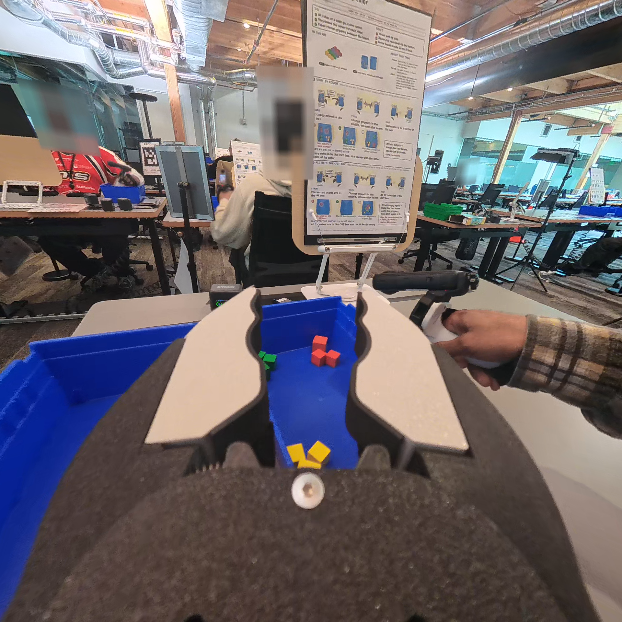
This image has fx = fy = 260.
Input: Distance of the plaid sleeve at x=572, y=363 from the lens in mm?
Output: 229 mm.
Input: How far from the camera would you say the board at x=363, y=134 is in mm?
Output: 566 mm.
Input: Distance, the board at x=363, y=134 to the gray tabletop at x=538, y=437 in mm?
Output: 633 mm.
